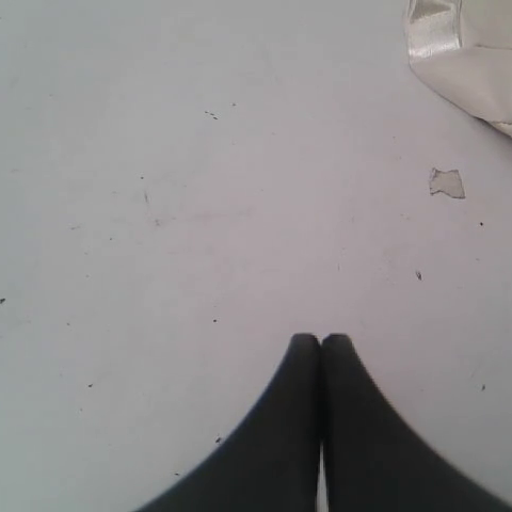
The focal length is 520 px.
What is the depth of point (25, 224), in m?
0.234
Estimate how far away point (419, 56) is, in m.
0.354
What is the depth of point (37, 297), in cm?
21.6
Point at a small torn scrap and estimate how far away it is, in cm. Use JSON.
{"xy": [444, 181], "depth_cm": 30.5}
